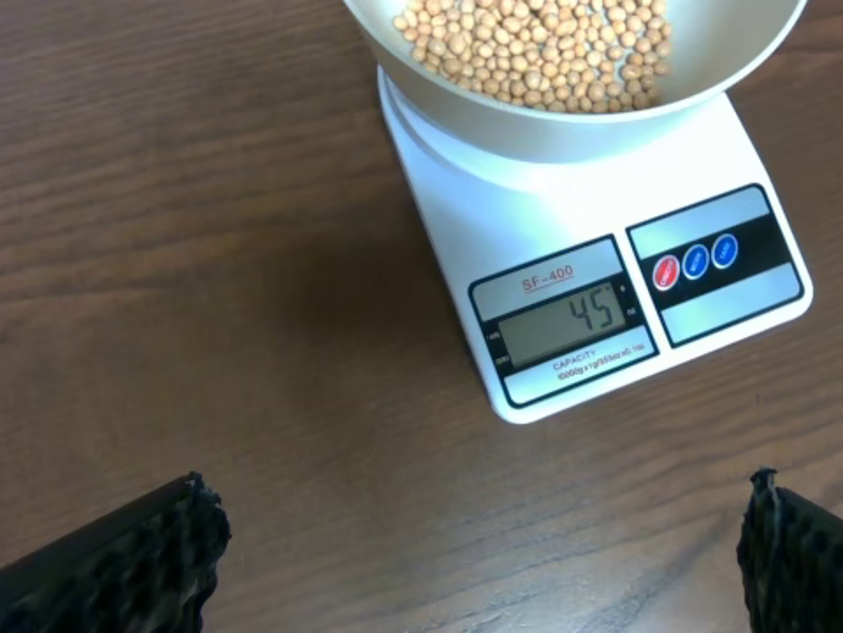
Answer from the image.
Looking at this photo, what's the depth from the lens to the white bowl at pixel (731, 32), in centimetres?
21.4 centimetres
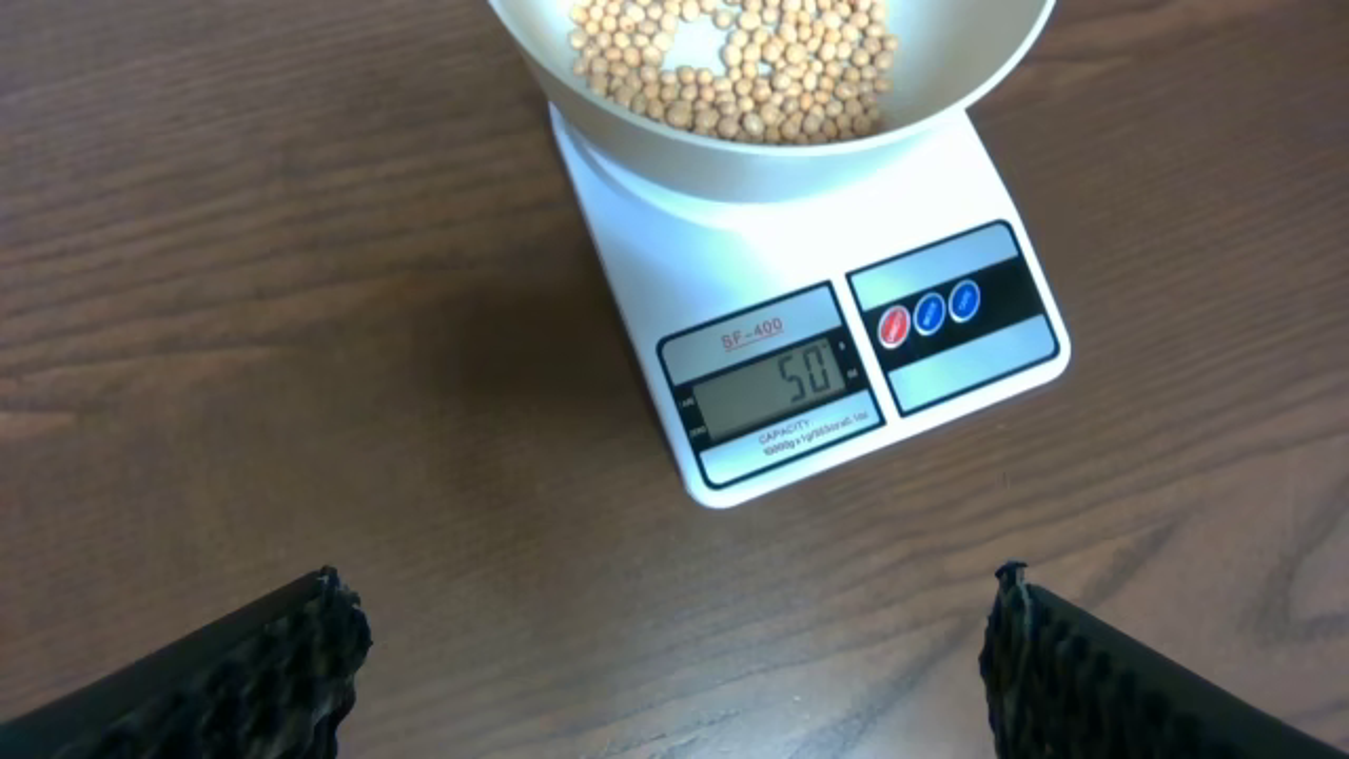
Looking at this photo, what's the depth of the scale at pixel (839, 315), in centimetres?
24.4 centimetres
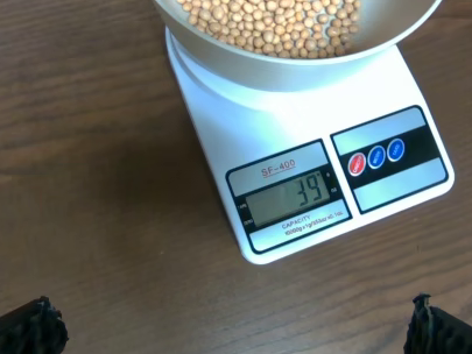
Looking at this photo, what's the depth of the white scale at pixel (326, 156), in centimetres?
24.4 centimetres
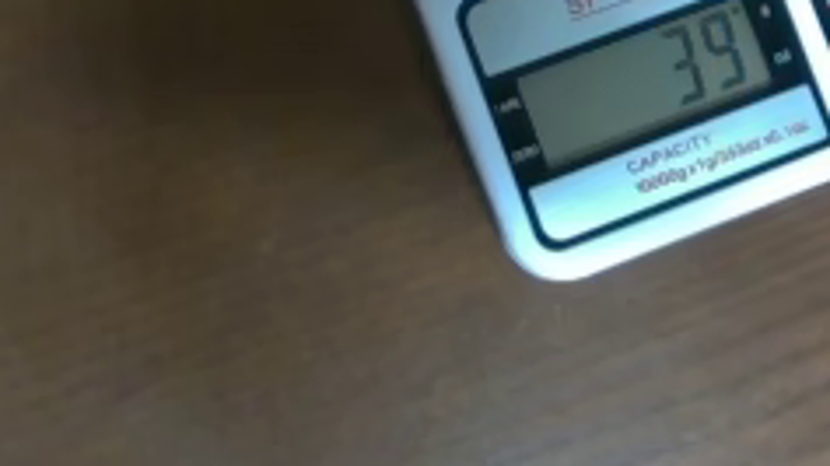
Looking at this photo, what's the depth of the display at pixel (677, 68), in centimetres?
24.0 centimetres
